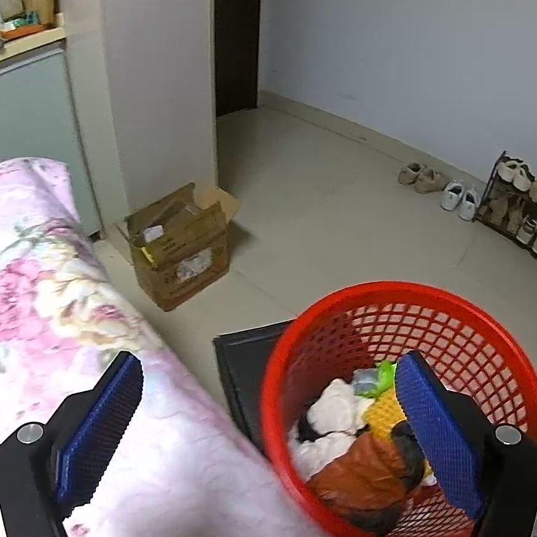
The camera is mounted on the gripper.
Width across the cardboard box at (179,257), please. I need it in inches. 12.5 in.
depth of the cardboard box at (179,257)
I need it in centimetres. 101.5 cm.
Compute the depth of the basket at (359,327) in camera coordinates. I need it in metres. 0.300 m.
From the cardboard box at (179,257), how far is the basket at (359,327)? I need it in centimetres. 78.2 cm.
